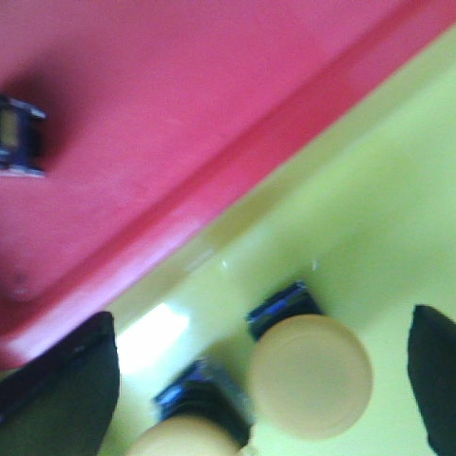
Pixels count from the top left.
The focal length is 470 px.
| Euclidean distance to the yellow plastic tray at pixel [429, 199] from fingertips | 131 mm |
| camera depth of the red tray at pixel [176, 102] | 219 mm |
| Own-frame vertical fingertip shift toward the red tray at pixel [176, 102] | up |
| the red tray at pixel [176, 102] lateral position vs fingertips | left: 44 mm |
